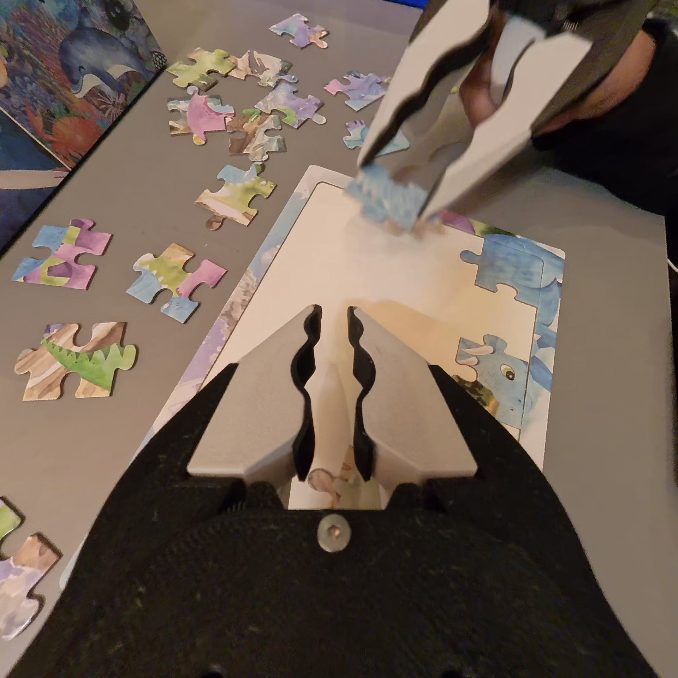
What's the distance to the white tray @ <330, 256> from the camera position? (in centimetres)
20.7 centimetres.
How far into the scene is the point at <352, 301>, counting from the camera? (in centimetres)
19.5 centimetres.
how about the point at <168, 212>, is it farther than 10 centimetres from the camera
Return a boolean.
True
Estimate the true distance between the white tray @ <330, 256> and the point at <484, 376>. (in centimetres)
13.3 centimetres.
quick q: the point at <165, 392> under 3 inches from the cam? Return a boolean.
False
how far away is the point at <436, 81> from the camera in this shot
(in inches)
6.6 inches.
